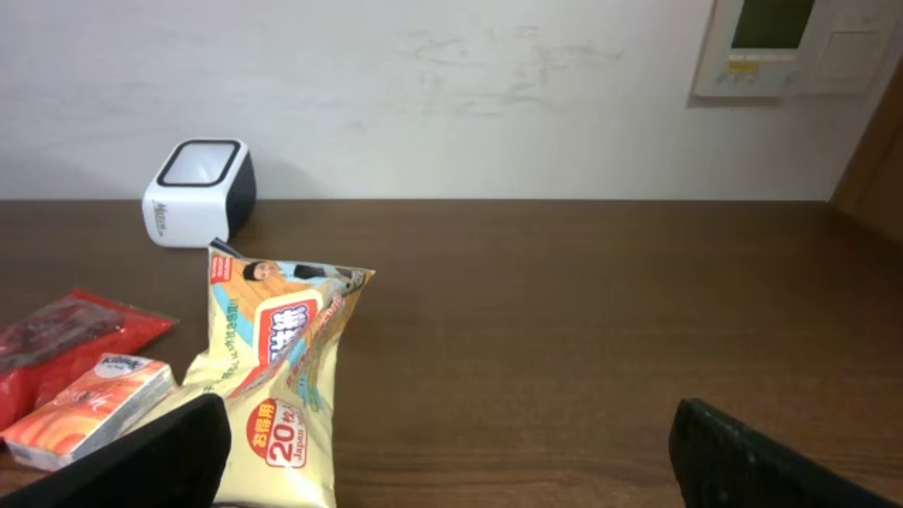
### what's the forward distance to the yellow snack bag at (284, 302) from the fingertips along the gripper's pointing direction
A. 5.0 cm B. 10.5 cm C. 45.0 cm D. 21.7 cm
D

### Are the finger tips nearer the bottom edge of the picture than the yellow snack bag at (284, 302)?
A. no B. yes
B

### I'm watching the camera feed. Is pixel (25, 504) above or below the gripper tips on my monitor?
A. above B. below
B

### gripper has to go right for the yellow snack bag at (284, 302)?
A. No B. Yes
A

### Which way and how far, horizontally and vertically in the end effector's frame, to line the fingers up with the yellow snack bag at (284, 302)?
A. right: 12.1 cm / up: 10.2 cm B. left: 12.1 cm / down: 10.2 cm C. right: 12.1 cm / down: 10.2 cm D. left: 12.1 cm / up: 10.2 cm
B

